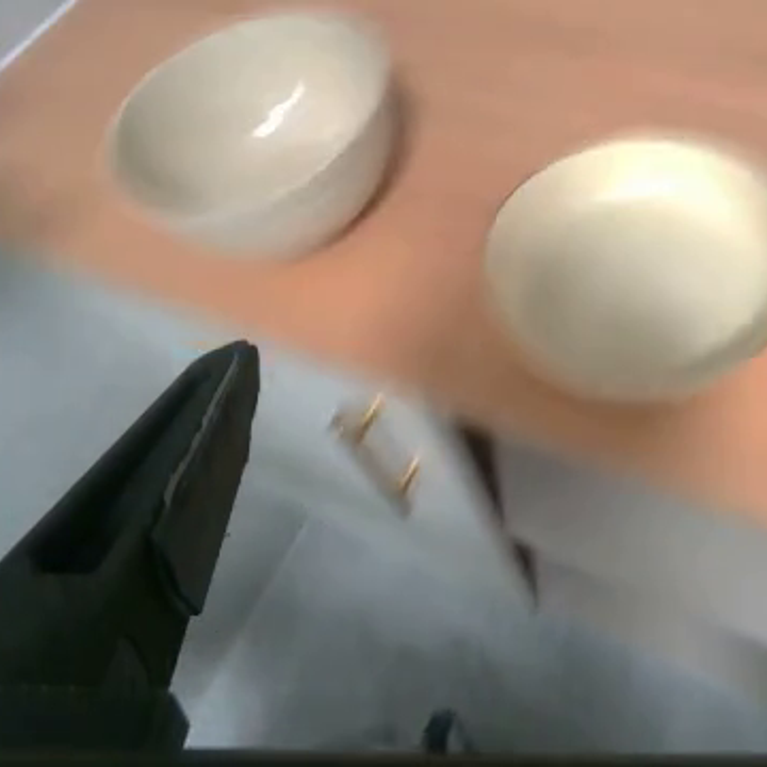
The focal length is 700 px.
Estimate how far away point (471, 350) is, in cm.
31.5
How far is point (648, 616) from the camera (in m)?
0.826
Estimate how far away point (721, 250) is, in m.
0.322
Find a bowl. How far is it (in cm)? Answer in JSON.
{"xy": [250, 141], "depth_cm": 38.7}
